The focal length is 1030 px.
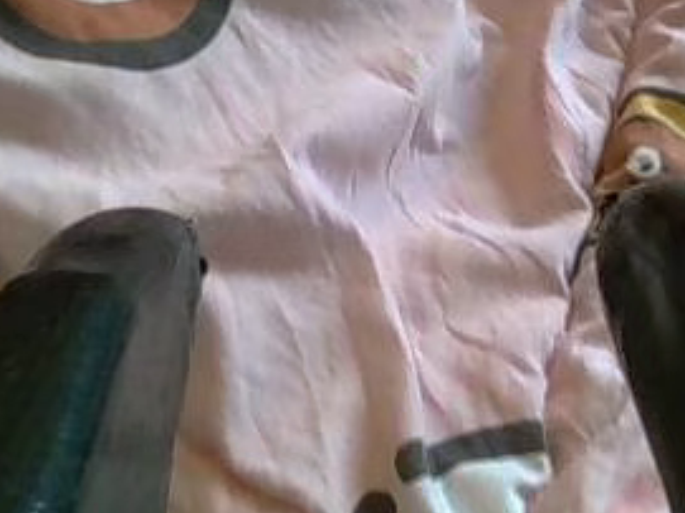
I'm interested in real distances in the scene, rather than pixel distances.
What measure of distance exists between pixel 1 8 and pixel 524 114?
166 mm

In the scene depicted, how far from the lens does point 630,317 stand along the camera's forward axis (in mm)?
99

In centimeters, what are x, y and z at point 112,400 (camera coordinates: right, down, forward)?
(-1.5, 0.9, 6.7)

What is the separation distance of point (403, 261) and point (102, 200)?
8.7cm

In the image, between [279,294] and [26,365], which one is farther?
[279,294]

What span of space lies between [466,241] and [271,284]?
0.215 feet

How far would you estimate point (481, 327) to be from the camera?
11.55 inches

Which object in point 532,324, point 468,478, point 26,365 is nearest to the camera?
point 26,365

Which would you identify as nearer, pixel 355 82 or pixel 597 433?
pixel 597 433

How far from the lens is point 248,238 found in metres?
0.28

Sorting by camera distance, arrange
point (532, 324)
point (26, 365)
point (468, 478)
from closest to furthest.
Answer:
point (26, 365), point (468, 478), point (532, 324)

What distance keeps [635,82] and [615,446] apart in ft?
0.47

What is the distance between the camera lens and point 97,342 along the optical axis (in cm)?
6.9

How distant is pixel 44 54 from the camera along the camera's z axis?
0.28 m

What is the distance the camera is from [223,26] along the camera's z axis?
0.31 metres

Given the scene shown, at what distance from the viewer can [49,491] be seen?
0.195 feet

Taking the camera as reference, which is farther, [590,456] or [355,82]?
[355,82]

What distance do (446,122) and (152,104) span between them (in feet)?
0.32

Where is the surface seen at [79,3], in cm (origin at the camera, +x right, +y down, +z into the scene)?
(-7.5, -7.3, 29.2)

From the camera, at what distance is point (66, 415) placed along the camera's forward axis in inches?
2.47

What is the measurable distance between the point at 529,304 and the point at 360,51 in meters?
0.10

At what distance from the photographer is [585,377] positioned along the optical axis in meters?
0.28

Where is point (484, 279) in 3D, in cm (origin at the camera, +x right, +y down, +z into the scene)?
(4.2, 0.7, 30.2)
